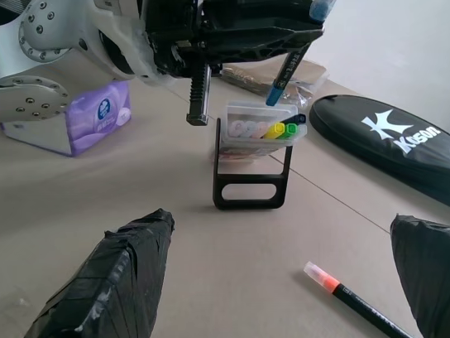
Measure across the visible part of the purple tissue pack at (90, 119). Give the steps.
True span ≈ 13.2 cm
Endpoints: (29, 143), (130, 105)
Span in the image = √((130 - 29)² + (143 - 105)²) = 108 px
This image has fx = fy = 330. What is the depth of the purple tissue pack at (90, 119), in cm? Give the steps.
Distance = focal length · true span / span in the image = 330 · 13.2 / 108 = 40.3 cm
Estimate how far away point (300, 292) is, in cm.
28.3
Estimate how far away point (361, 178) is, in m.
0.449
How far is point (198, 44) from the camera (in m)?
0.209
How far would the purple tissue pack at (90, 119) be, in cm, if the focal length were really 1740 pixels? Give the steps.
Distance = focal length · true span / span in the image = 1740 · 13.2 / 108 = 212.7 cm
